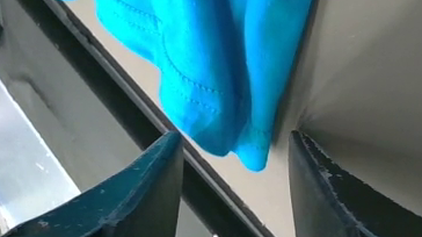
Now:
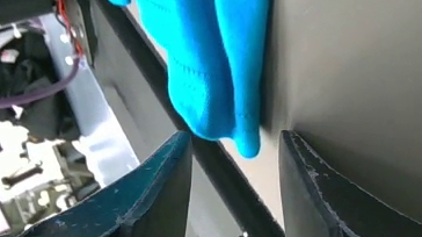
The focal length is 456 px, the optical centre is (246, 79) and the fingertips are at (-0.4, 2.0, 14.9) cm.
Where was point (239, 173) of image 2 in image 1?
[202, 175]
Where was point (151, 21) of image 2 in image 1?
[119, 23]
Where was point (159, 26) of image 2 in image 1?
[135, 31]
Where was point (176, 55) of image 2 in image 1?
[182, 69]
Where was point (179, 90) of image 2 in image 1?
[180, 104]
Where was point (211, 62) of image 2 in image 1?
[225, 78]
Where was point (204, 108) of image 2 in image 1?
[214, 124]
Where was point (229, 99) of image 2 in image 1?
[237, 112]
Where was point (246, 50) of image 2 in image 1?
[276, 70]
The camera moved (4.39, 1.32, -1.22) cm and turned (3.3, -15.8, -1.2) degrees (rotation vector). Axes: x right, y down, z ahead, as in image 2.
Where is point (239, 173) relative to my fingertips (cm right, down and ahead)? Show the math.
Match in image 1: (202, 175)
Lens distortion: small
With the camera's turn undone = (202, 175) rotated by (-3.3, 15.8, 1.2) degrees = (327, 205)
Parallax in x = 327 − 239 = 88 px
Pixels from centre = 327 − 246 = 81 px
Depth = (focal length × move right − pixels from centre × move ahead) / parallax = (456 × 4.39 − 81 × (-1.22)) / 88 = (2001.84 − (-98.82)) / 88 = 2100.66 / 88 = 23.9 cm
Right of the camera = (x − centre x) × depth / focal length = (239 − 246) × 23.9 / 456 = -0.4 cm
Down from the camera = (y − centre y) × depth / focal length = (173 − 79) × 23.9 / 456 = 4.9 cm
From the fingertips = (right, down, depth) − fingertips = (-0.4, 4.9, 23.9) − (-0.4, 2.0, 14.9) = (0.0, 2.9, 9.0) cm
Would closing now pinch that exact spot? no
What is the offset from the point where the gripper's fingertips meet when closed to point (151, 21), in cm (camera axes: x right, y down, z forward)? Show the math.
Match in image 1: (119, 23)
Lens distortion: small
With the camera's turn undone = (119, 23) rotated by (-3.3, 15.8, 1.2) degrees = (249, 50)
Parallax in x = 249 − 151 = 98 px
Pixels from centre = 249 − 246 = 3 px
Depth = (focal length × move right − pixels from centre × move ahead) / parallax = (456 × 4.39 − 3 × (-1.22)) / 98 = (2001.84 − (-3.66)) / 98 = 2005.5 / 98 = 20.5 cm
Right of the camera = (x − centre x) × depth / focal length = (151 − 246) × 20.5 / 456 = -4.3 cm
Down from the camera = (y − centre y) × depth / focal length = (21 − 79) × 20.5 / 456 = -2.6 cm
From the fingertips = (right, down, depth) − fingertips = (-4.3, -2.6, 20.5) − (-0.4, 2.0, 14.9) = (-3.9, -4.6, 5.6) cm
Would closing now pinch that exact spot? no
